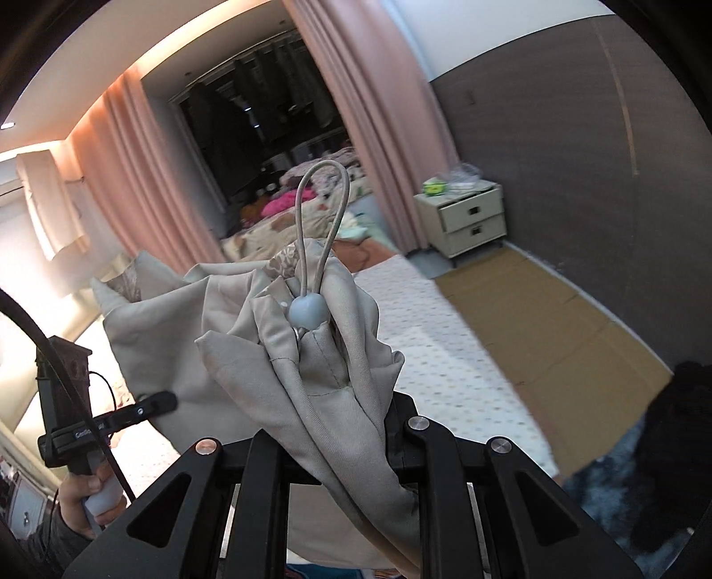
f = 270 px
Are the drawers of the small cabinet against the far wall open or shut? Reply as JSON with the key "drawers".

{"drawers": "shut"}

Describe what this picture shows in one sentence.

A black gripper holds up a beige piece of fabric with a looped cord in a bedroom, with a bed, pink curtains and a small nightstand behind it.

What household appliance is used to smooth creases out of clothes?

An iron

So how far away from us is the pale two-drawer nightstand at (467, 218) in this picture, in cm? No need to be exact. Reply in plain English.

Estimated at 145 centimetres.

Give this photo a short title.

Gripper lifting beige cloth in bedroom

